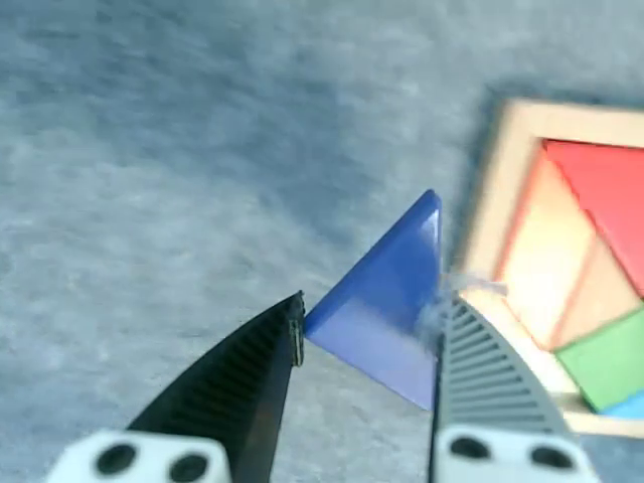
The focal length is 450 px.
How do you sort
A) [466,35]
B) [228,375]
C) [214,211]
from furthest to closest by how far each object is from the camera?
[214,211] → [466,35] → [228,375]

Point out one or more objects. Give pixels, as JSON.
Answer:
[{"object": "blue triangle", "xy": [387, 302]}]

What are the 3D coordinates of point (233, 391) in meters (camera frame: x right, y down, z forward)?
(-0.018, 0.031, 0.095)

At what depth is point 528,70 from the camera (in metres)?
0.134

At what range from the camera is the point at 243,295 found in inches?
6.68

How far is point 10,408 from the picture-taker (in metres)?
0.198

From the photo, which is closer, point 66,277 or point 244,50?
point 244,50

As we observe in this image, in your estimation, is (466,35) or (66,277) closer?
(466,35)

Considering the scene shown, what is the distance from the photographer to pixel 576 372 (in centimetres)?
16.4

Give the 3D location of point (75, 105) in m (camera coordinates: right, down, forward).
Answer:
(-0.078, -0.043, 0.144)

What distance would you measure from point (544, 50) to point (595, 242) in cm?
6.1

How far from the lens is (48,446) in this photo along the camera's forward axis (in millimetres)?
206

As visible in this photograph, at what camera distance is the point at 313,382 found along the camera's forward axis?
0.185 m

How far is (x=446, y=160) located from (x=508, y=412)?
8.5 centimetres

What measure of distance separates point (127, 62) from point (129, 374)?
121 millimetres

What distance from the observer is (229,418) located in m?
0.088

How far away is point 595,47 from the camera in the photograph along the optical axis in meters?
0.131
